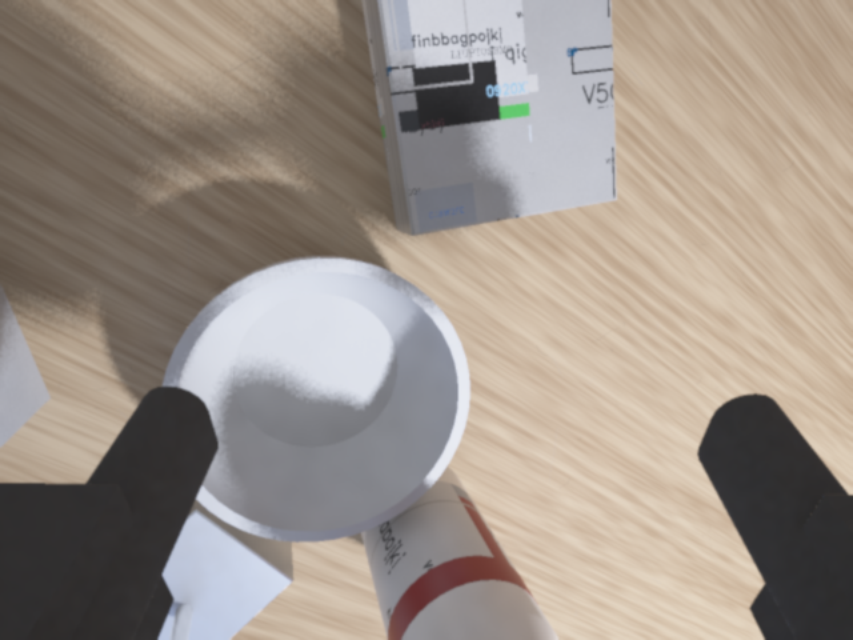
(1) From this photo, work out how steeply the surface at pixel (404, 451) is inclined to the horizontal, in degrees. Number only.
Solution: 68
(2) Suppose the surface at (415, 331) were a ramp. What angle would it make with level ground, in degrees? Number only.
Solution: 60
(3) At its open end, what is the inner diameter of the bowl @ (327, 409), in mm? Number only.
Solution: 77
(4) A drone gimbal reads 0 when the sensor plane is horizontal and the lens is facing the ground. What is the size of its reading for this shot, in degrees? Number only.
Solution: 22
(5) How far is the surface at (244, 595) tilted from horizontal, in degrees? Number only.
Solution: 0
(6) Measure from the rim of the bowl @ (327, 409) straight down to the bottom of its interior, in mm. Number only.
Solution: 29
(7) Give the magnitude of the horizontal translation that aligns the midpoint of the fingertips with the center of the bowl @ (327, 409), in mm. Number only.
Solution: 26
